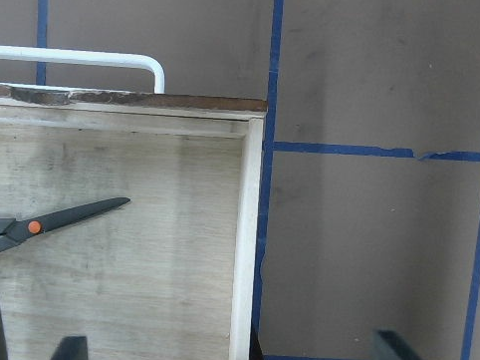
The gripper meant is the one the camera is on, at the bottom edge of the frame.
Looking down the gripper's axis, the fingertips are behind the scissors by 207 mm.
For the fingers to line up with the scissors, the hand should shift 160 mm left.
